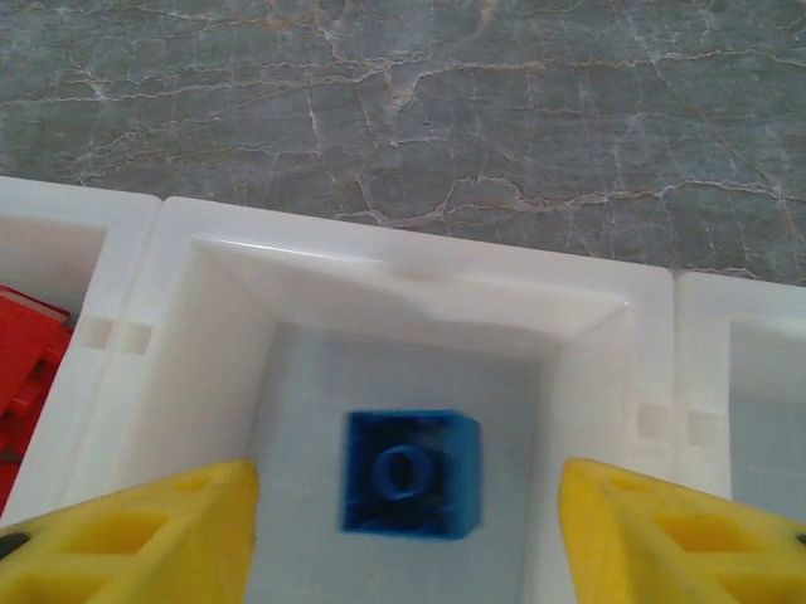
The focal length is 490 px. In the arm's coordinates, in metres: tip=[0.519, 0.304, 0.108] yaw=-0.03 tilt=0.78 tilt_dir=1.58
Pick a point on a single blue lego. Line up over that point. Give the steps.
Single blue lego: at (412, 473)
Where the gripper would land: (415, 477)
Error right in the picture ≈ 0.000 m
Error up in the picture ≈ 0.001 m
Picture right, in the arm's axes = (cos(yaw), sin(yaw)) = (cos(-0.03), sin(-0.03)) = (1.000, -0.030)
Picture up, in the arm's axes = (-sin(yaw), cos(yaw)) = (0.030, 1.000)
Move = error right × picture right + error up × picture up = 0.000 × (1.000, -0.030) + 0.001 × (0.030, 1.000) = (0.000, 0.001) m
Goal = tip + move = (0.519, 0.304) + (0.000, 0.001) = (0.519, 0.305) m
Length of the move = √(0.000² + 0.001²) = 0.001 m
Lined up before moving (within 0.02 m)? 0.001 < 0.02, so yes
